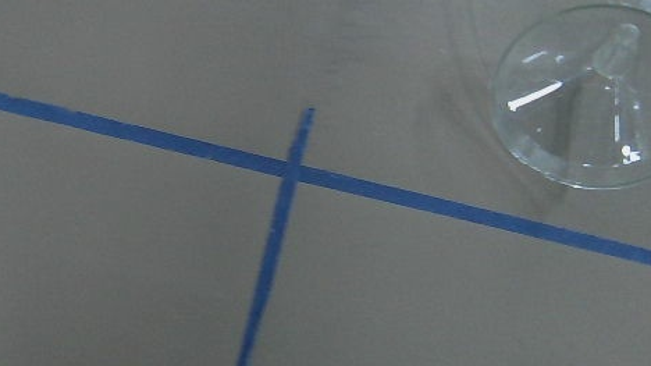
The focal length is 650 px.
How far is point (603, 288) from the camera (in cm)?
41.0
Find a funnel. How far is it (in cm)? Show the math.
Location: (598, 92)
Edge pixels: (595, 3), (595, 188)
Apparent size = 188 − 3 = 185 px
Physical size ≈ 12.1 cm
Distance from the camera = focal length × physical size / apparent size = 650 × 12.1 / 185 = 42.5 cm
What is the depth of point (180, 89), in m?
0.381
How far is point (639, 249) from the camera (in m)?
0.414
